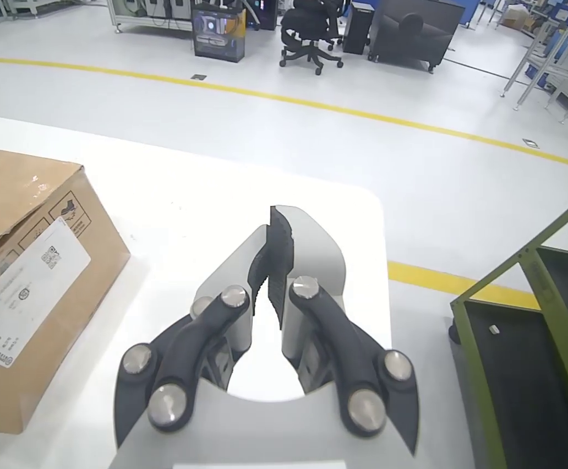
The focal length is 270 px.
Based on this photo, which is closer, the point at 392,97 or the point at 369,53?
the point at 392,97

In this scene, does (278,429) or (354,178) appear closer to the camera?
(278,429)

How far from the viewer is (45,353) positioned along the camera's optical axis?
27.1 cm

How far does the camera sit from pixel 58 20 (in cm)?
296.5

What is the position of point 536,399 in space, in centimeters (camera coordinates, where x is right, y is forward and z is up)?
(75.4, 74.7, -49.3)

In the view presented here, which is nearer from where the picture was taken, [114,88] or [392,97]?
[114,88]

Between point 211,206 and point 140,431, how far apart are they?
0.440m

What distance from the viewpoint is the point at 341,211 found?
19.64 inches

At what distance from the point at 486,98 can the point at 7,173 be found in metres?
3.678

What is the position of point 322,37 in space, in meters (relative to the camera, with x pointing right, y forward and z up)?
(0.371, 2.427, 1.900)

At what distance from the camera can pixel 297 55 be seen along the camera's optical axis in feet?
8.253

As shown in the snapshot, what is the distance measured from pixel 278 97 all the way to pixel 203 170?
6.146 feet

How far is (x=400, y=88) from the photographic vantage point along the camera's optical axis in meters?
2.507

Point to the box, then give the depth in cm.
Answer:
(13, 254), 21.5 cm

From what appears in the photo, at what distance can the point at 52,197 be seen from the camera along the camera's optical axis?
0.243 metres

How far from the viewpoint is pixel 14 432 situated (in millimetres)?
243

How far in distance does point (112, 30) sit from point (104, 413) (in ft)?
13.272

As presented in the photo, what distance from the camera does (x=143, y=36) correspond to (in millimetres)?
2756
